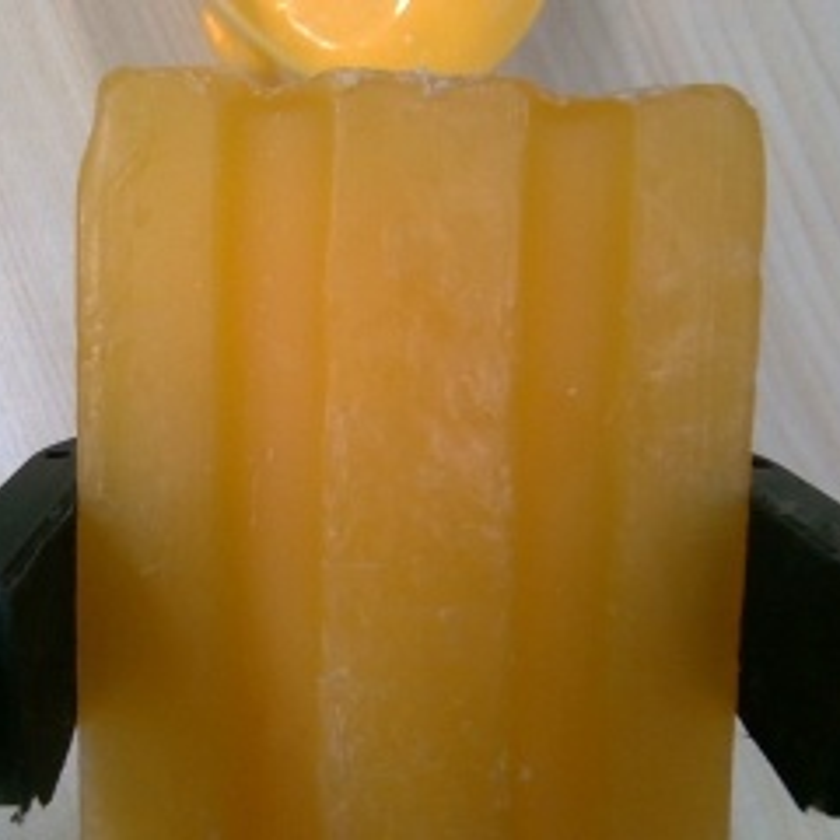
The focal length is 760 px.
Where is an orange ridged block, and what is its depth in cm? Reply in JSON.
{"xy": [418, 281], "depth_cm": 6.9}
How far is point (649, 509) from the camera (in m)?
0.07
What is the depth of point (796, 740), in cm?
7.2
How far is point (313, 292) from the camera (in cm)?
7.0
